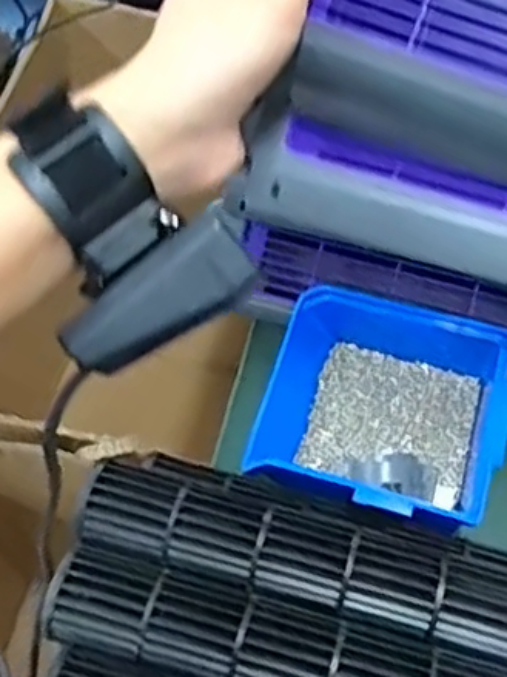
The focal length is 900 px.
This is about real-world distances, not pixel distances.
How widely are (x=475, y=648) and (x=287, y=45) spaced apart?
284 millimetres

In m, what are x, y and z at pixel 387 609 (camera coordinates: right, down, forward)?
(0.063, 0.126, 0.433)

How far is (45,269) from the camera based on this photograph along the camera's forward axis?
306mm

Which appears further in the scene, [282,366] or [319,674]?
[282,366]

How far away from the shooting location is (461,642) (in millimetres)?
426

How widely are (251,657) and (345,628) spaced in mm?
44

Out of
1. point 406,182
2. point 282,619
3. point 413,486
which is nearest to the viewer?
point 406,182

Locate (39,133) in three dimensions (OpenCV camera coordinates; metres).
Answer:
(-0.069, -0.067, 0.292)

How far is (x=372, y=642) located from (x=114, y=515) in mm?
136

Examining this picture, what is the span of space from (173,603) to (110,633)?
0.102 ft

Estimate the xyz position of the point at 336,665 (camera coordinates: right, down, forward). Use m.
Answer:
(0.038, 0.145, 0.416)

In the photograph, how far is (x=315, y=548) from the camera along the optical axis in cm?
44.5

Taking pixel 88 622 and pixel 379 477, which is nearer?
pixel 88 622

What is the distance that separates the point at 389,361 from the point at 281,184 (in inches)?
7.74

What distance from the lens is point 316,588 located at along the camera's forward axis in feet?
1.437

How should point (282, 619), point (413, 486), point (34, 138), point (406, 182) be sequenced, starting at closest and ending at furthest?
1. point (34, 138)
2. point (406, 182)
3. point (282, 619)
4. point (413, 486)

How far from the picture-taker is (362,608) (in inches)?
17.01

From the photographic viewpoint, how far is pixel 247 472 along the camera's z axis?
49.2cm

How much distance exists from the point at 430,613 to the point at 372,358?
0.554ft

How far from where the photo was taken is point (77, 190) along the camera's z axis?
0.296 meters

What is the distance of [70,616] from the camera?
43.6 cm

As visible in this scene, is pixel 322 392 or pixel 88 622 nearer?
pixel 88 622

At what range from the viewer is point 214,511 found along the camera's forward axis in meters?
0.450
